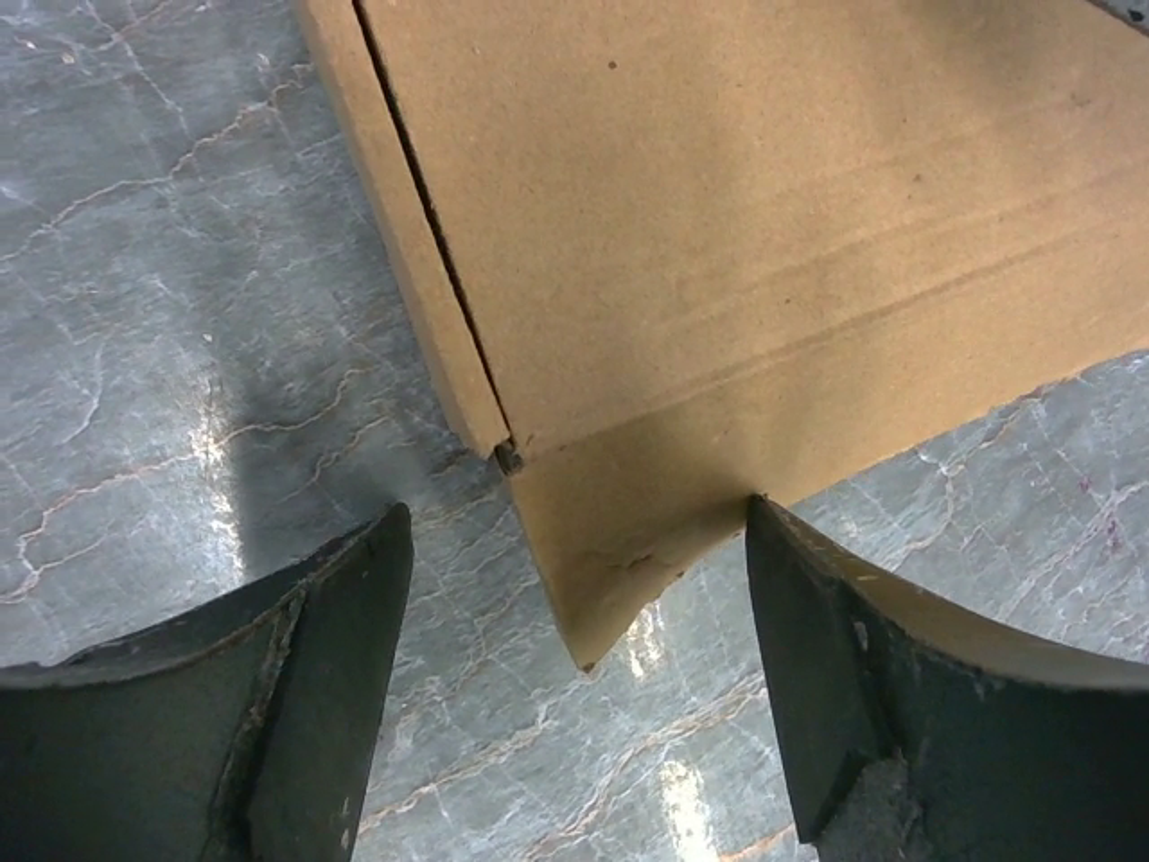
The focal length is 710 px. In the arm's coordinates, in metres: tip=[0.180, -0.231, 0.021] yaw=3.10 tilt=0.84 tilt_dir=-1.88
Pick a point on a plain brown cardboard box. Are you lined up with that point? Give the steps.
Plain brown cardboard box: at (724, 250)
Where the gripper would land if lowered straight down: (574, 524)
Offset right in the picture ≈ 0.017 m
Offset up in the picture ≈ 0.052 m
Picture right, in the arm's axes = (cos(yaw), sin(yaw)) = (cos(3.10), sin(3.10)) = (-0.999, 0.042)
Picture up, in the arm's axes = (-sin(yaw), cos(yaw)) = (-0.042, -0.999)
Move = offset right * picture right + offset up * picture up = 0.017 * (-0.999, 0.042) + 0.052 * (-0.042, -0.999) = (-0.019, -0.051) m
Target = tip + move = (0.180, -0.231) + (-0.019, -0.051) = (0.161, -0.282) m
Length of the move = sqrt((-0.019)^2 + (-0.051)^2) = 0.054 m
Lined up (within 0.02 m)? 0.054 >= 0.02, so no
